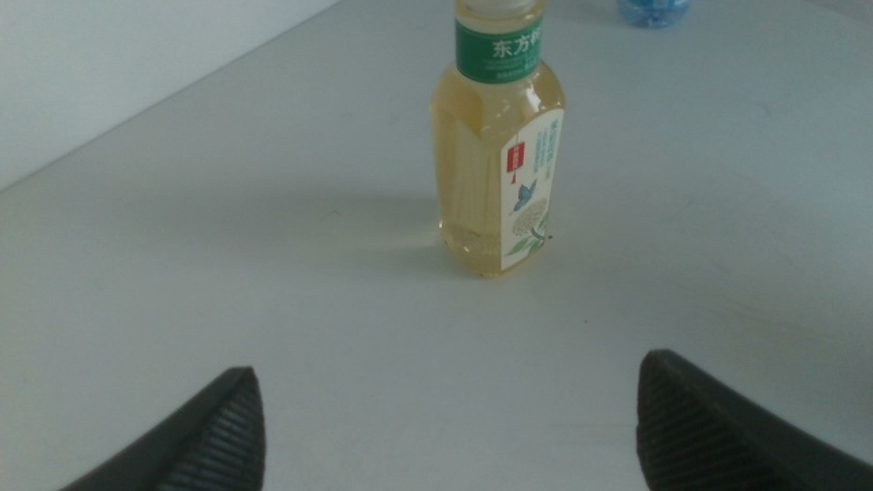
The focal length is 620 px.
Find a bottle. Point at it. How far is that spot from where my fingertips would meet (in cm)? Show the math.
Where the fingertips would meet: at (456, 405), depth: about 11.9 cm
Bottle: at (498, 94), depth: about 28.2 cm
Forward = object depth - fingertip depth = 28.2 - 11.9 = 16.3 cm
Right of the fingertips: about 2.5 cm
Down from the fingertips: about -10.0 cm
Distance = sqrt(forward^2 + right^2 + down^2) = sqrt(16.3^2 + 2.5^2 + (-10.0)^2) = 19.3 cm
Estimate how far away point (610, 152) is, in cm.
44.3
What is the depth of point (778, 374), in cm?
33.5
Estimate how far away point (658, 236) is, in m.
0.397
